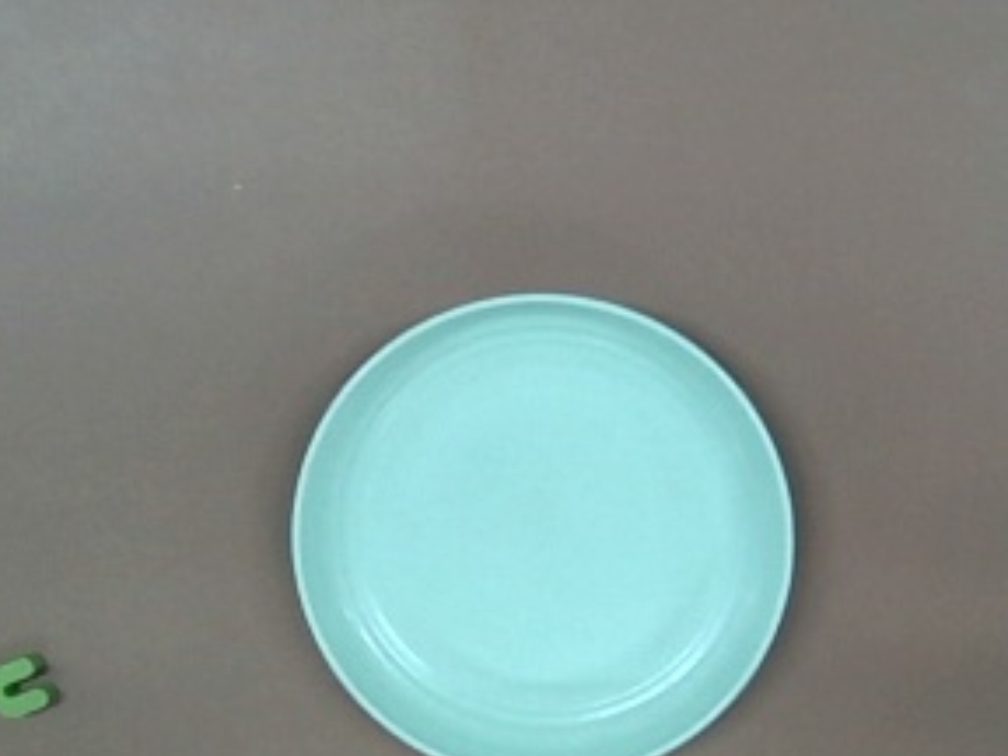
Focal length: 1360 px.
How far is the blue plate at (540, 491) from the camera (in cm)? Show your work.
Actual size ~ 19.8 cm
Edge pixels: (295, 539), (792, 539)
Size in the image = 792 - 295 = 497 px
Distance from the camera = focal length * actual size / size in the image = 1360 * 19.8 / 497 = 54.2 cm
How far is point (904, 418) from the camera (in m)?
0.55
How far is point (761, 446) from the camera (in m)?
0.53
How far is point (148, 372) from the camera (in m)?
0.56
